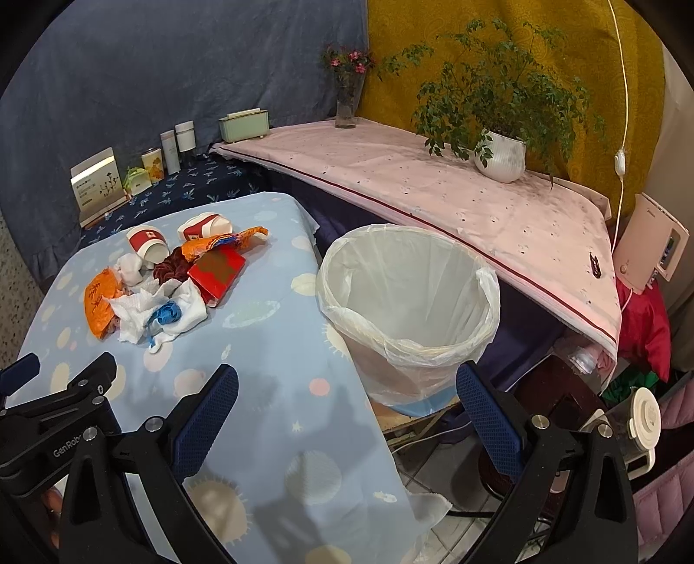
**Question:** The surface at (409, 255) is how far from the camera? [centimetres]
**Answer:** 45.5

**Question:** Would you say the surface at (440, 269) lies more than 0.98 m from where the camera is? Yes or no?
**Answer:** No

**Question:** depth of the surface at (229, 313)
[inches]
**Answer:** 12.1

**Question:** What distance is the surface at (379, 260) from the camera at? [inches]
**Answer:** 18.1

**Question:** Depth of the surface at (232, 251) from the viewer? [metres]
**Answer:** 0.355

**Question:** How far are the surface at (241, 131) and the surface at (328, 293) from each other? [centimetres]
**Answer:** 91.2

